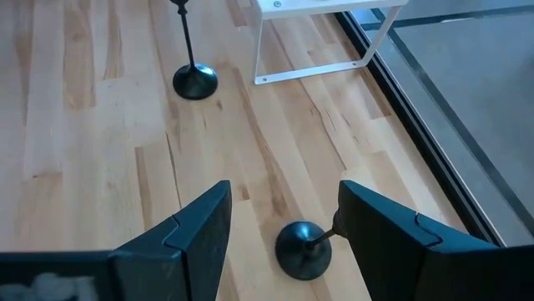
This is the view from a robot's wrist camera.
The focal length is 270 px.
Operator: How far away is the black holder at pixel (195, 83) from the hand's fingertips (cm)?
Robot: It's 34.4 centimetres.
